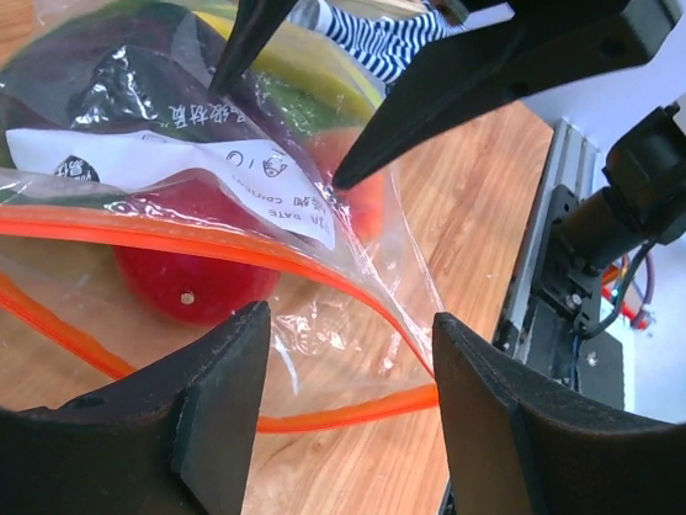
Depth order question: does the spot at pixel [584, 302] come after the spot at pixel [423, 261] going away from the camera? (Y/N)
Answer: Y
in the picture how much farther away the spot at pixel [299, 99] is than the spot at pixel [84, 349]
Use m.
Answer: 0.114 metres
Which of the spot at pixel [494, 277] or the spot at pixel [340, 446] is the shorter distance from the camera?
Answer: The spot at pixel [340, 446]
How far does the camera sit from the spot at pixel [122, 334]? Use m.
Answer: 0.221 metres
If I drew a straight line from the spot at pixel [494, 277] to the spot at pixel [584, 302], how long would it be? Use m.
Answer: 0.098 metres
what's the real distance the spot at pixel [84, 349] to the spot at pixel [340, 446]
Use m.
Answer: 0.140 metres
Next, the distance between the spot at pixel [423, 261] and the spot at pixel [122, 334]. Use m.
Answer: 0.211 metres
